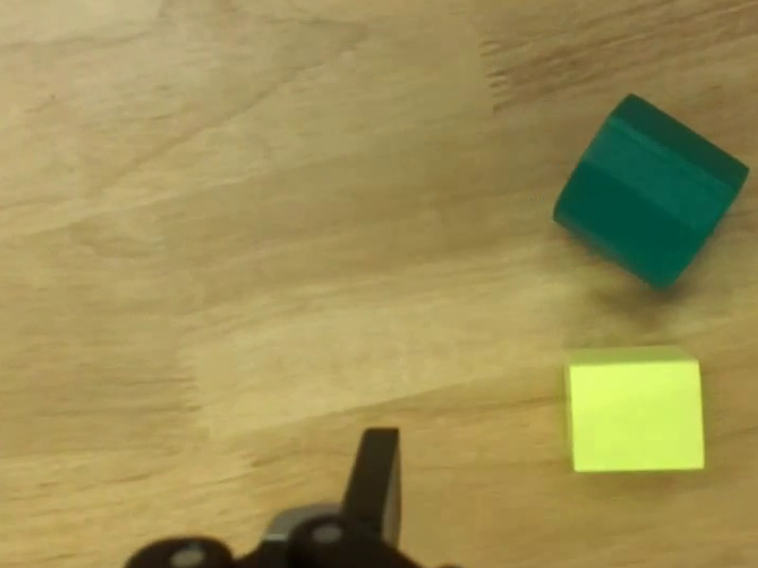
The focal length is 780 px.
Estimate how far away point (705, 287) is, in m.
0.233
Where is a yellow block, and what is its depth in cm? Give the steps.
Location: (637, 414)
Opposite edges: (567, 411), (702, 407)
Size in pixels = sqrt((702 - 567)**2 + (411 - 407)**2) = 135 px
True size ~ 3.5 cm
Distance from the camera = focal length * true size / size in pixels = 780 * 3.5 / 135 = 20.2 cm
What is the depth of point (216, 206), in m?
0.244
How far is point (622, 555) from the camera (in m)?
0.234
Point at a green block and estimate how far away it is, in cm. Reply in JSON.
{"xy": [653, 194], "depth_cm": 19.7}
